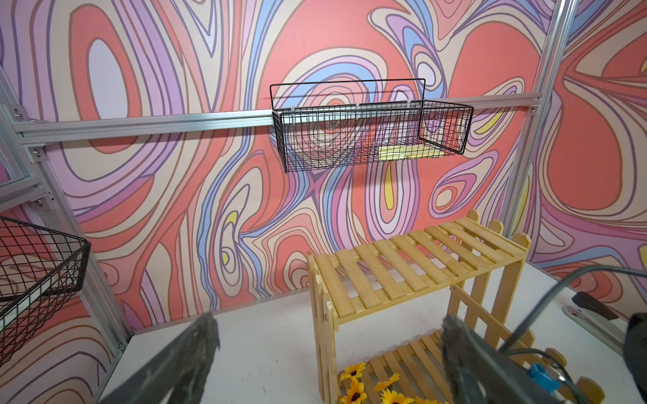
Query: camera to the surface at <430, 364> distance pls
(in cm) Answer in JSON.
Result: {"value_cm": 44.1}
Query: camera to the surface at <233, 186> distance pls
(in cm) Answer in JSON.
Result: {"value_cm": 53.9}
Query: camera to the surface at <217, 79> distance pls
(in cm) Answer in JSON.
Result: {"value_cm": 46.2}
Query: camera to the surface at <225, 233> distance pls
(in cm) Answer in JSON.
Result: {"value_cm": 56.9}
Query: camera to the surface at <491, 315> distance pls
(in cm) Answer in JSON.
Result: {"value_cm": 37.8}
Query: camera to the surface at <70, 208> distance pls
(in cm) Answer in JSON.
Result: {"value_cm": 45.2}
